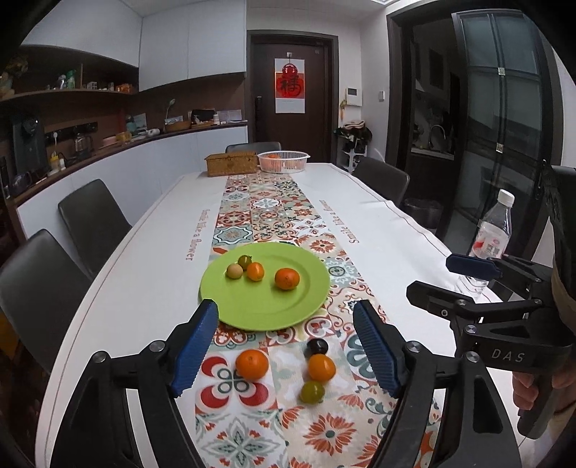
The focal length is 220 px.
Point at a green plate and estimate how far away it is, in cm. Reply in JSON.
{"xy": [248, 304], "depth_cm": 33.2}
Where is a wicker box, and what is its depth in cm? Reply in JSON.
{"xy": [238, 161], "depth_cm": 99.6}
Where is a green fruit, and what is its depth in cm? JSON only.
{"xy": [313, 390], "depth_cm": 20.1}
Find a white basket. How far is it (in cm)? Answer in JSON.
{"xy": [273, 161], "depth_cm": 98.5}
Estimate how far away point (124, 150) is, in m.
1.11
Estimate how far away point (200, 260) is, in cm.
44.0
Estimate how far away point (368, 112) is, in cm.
187.9
